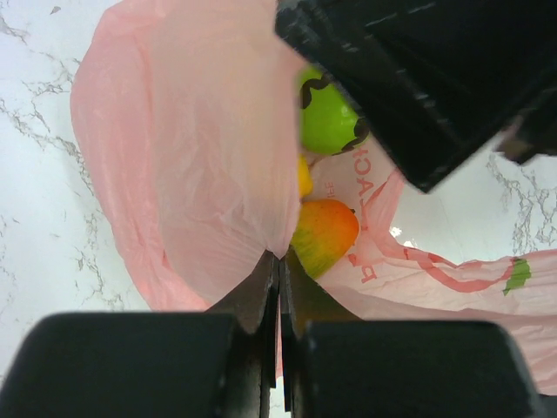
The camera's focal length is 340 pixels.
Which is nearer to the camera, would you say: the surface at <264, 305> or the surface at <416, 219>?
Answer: surface at <264, 305>
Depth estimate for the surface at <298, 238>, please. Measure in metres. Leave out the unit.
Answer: 0.284
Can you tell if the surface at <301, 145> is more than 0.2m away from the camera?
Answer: yes
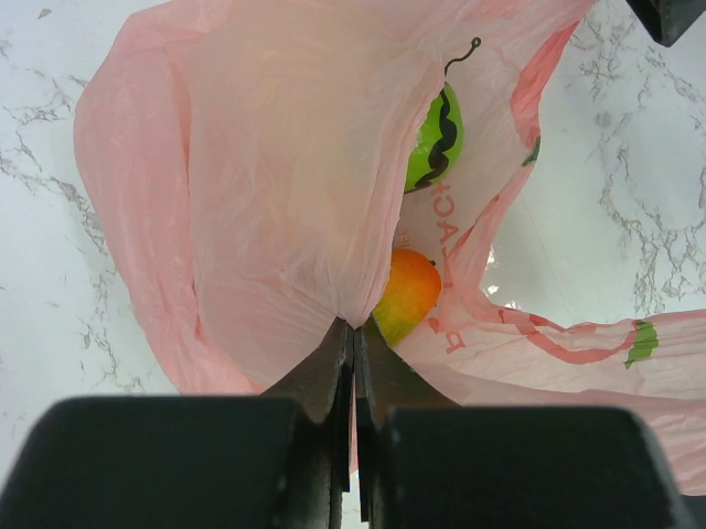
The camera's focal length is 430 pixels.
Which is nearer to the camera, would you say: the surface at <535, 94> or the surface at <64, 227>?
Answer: surface at <535, 94>
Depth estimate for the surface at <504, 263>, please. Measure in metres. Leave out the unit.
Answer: 0.339
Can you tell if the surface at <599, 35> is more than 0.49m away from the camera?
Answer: no
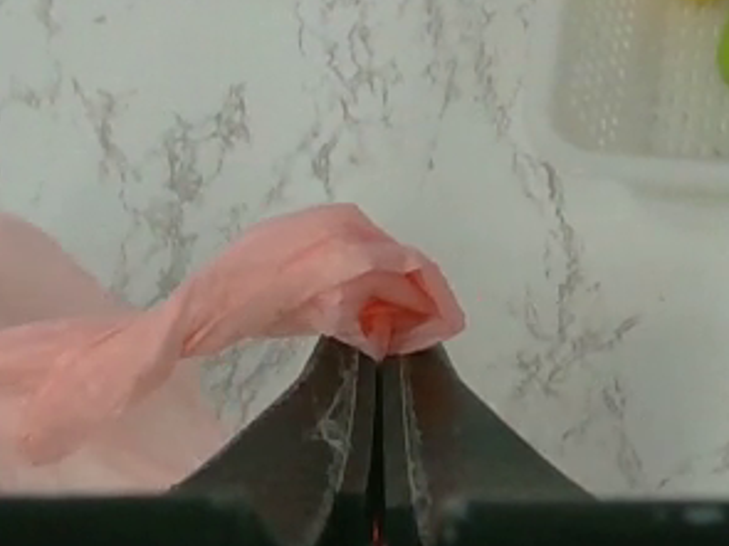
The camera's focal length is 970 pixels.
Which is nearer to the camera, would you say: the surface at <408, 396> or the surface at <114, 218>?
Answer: surface at <408, 396>
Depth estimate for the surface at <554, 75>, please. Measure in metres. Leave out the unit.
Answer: 0.473
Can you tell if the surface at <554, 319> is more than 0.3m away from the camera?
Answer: yes
